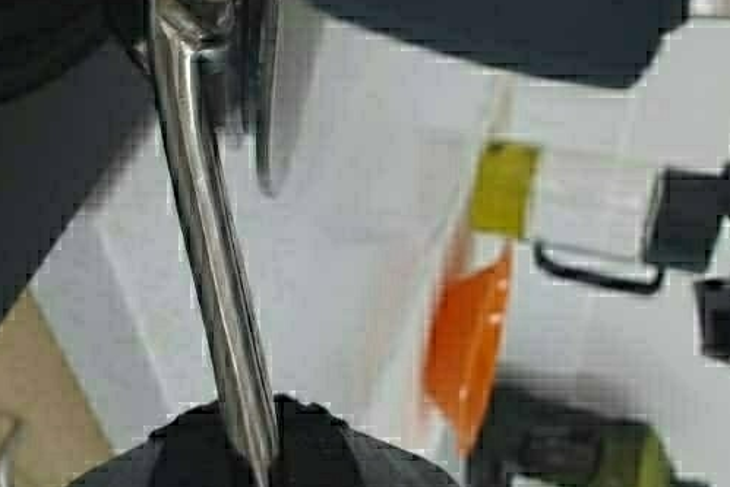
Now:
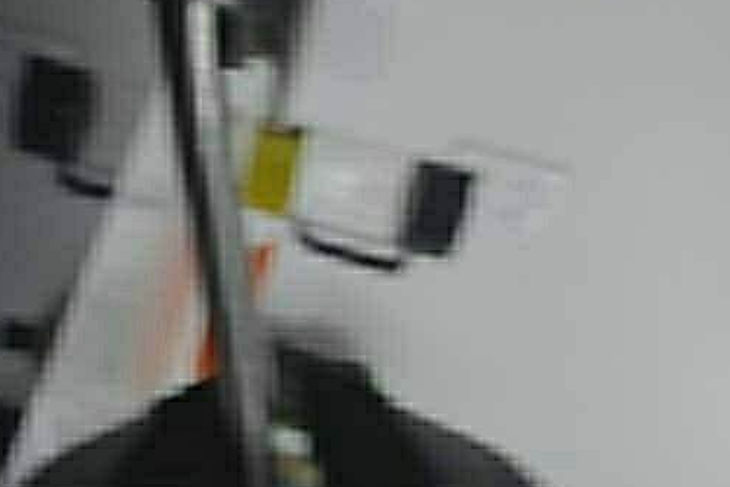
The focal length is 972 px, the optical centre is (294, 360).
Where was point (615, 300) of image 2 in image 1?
out of view
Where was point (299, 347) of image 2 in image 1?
[573, 407]
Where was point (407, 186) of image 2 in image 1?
[651, 198]
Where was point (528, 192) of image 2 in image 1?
out of view
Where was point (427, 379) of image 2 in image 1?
[723, 441]
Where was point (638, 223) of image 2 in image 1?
out of view
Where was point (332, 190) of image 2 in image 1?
[569, 209]
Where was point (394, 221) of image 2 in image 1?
[638, 236]
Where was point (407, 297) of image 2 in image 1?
[688, 346]
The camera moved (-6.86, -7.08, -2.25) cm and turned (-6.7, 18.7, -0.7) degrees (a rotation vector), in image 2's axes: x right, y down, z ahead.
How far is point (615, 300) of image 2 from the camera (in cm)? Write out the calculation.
Same point in image 1: out of view, so can't triangulate
Depth by eye ≈ 116.1 cm
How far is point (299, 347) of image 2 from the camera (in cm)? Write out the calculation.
Same point in image 1: (573, 407)
Lens distortion: small
Corrected for the turn = (573, 407) rotated by (6.7, -18.7, 0.7) degrees = (248, 294)
Parallax in y = 294 − 347 = -53 px
Pixels from centre = 294 − 360 = -66 px
Depth = (focal length × move down − pixels from centre × move ahead) ÷ parallax = (972 × (-7.08) − (-66) × (-2.25)) ÷ (-53) = (-6881.76 − 148.5) ÷ (-53) = -7030.26 ÷ (-53) = 132.6 cm
